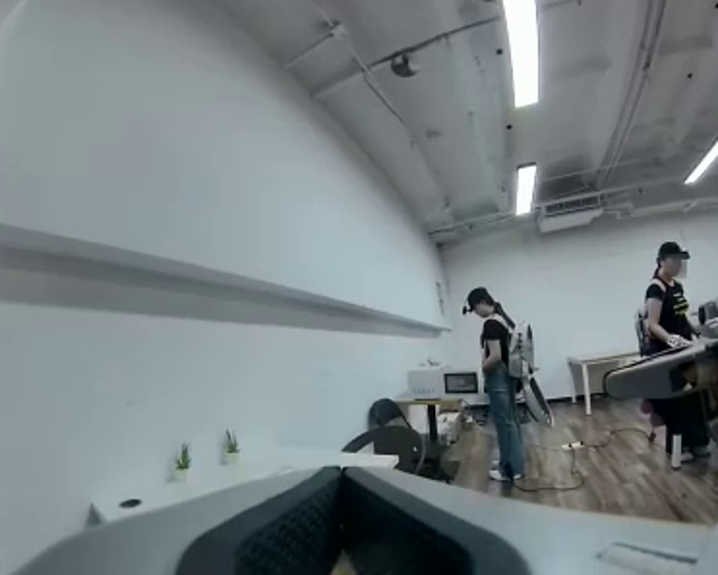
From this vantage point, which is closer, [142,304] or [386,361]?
[142,304]

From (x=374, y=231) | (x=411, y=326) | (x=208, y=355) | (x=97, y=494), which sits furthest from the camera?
(x=411, y=326)

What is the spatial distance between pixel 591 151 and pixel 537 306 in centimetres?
250.9

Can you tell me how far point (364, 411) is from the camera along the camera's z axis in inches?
79.53

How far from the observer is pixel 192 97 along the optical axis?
1.018 meters

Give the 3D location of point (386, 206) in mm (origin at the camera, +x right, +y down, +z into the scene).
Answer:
(282, -844, 3018)

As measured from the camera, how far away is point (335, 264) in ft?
5.818

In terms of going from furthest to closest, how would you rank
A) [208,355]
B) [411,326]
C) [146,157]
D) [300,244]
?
[411,326]
[300,244]
[208,355]
[146,157]

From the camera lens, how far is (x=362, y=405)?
200.8 centimetres

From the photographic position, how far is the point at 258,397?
1.189 metres

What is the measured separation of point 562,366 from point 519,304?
124.0 cm

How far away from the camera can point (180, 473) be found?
737mm

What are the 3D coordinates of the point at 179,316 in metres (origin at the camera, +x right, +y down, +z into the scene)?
(-0.657, 0.094, 0.955)

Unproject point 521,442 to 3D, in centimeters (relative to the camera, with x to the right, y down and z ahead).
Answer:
(133.9, 121.3, 200.9)

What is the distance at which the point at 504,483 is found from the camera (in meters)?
1.907

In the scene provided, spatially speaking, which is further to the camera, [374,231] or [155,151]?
[374,231]

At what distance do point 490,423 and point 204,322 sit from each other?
13.656ft

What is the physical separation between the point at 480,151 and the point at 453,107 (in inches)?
33.63

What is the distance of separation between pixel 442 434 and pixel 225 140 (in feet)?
9.986

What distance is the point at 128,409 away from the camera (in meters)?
0.701

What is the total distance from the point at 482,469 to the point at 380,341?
1506 millimetres

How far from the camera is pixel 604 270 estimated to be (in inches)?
165.31

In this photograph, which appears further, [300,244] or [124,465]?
[300,244]
